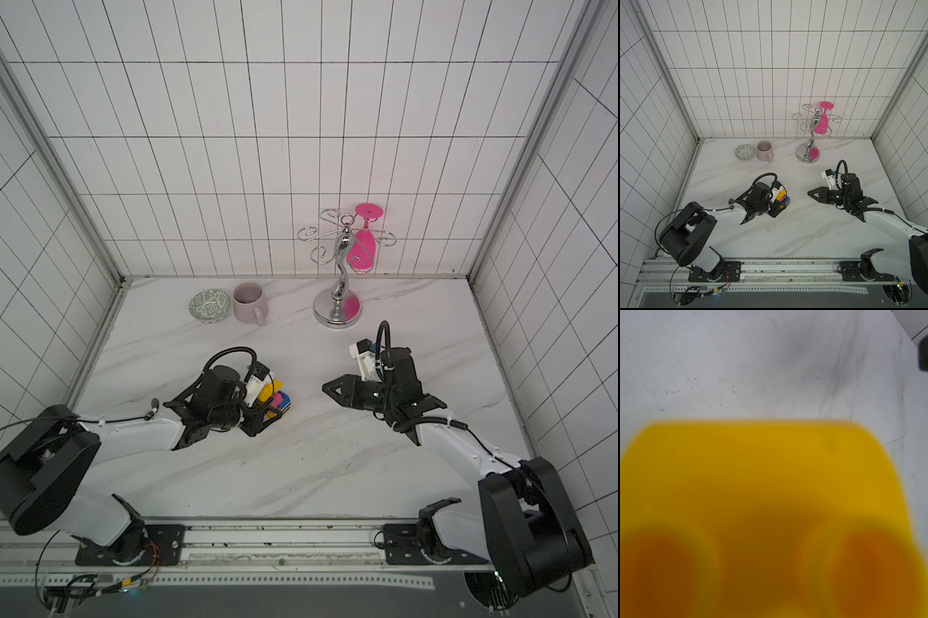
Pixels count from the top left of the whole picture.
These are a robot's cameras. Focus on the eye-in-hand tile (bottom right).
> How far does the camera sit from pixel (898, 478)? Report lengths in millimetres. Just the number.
251
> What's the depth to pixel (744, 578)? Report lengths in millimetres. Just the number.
88
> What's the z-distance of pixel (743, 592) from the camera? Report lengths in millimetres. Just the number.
85
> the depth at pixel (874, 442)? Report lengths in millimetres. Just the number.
252
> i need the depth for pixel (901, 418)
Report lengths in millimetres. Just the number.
308
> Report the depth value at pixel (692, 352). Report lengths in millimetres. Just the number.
159
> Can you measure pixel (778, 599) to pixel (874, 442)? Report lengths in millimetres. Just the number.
222
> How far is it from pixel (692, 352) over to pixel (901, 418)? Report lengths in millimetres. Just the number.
305
